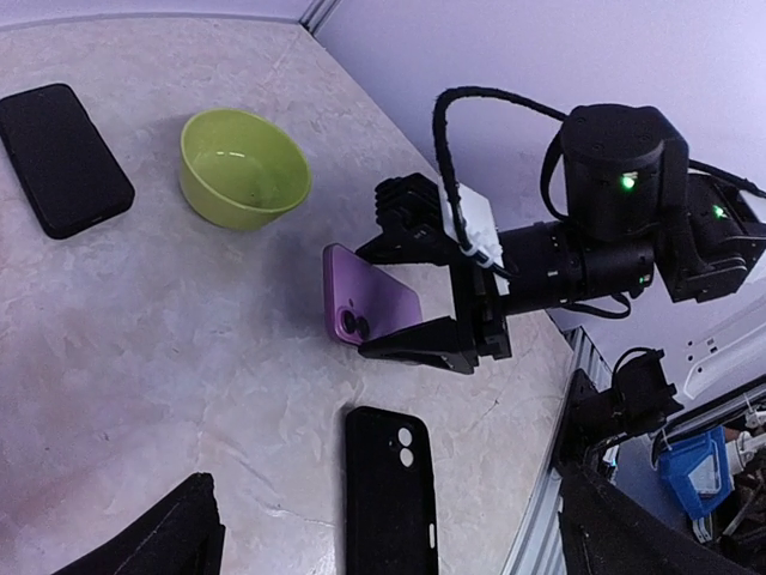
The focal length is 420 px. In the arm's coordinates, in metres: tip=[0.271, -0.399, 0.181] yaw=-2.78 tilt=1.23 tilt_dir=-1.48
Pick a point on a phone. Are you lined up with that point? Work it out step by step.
Phone: pixel (76, 185)
Spot straight below the gripper: (206, 530)
Offset right in the picture ≈ -0.154 m
Offset up in the picture ≈ 0.187 m
Picture right, in the arm's axes = (cos(yaw), sin(yaw)) = (cos(-2.78), sin(-2.78)) = (-0.935, -0.354)
Picture up, in the arm's axes = (-sin(yaw), cos(yaw)) = (0.354, -0.935)
Move = offset right × picture right + offset up × picture up = -0.154 × (-0.935, -0.354) + 0.187 × (0.354, -0.935) = (0.210, -0.120) m
Target = tip + move = (0.271, -0.399) + (0.210, -0.120) = (0.481, -0.519) m
Length of the move = √(0.210² + (-0.120)²) = 0.242 m
Lined up (within 0.02 m)? 0.242 ≥ 0.02, so no
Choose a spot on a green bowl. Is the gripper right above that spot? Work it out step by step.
Green bowl: pixel (245, 174)
Spot straight below the gripper: (206, 530)
Offset right in the picture ≈ -0.035 m (measured in the arm's xy plane; from this camera angle, the point appears right of the landing spot)
Offset up in the picture ≈ 0.277 m
Picture right, in the arm's axes = (cos(yaw), sin(yaw)) = (cos(-2.78), sin(-2.78)) = (-0.935, -0.354)
Picture up, in the arm's axes = (-sin(yaw), cos(yaw)) = (0.354, -0.935)
Move = offset right × picture right + offset up × picture up = -0.035 × (-0.935, -0.354) + 0.277 × (0.354, -0.935) = (0.131, -0.247) m
Target = tip + move = (0.271, -0.399) + (0.131, -0.247) = (0.402, -0.646) m
Length of the move = √(0.131² + (-0.247)²) = 0.280 m
Lined up (within 0.02 m)? 0.280 ≥ 0.02, so no
